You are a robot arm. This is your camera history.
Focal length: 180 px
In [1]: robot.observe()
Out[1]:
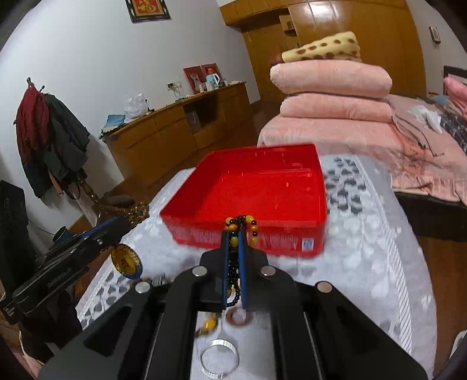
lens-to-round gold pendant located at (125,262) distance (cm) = 15.0
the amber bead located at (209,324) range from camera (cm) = 16.8
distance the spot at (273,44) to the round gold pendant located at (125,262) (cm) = 407.8
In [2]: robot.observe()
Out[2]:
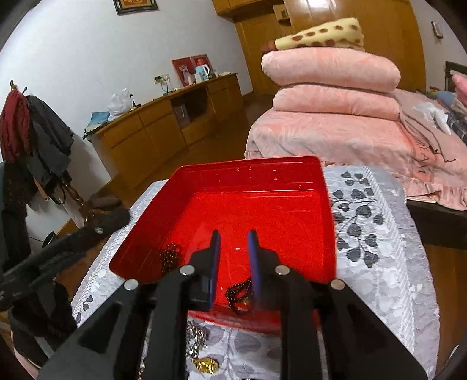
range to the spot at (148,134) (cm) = 148.2
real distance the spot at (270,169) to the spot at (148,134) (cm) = 153.1
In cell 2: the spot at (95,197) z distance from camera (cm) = 133.7
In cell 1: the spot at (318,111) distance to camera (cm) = 78.6
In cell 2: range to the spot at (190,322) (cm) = 16.7
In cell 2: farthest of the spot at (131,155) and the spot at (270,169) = spot at (131,155)
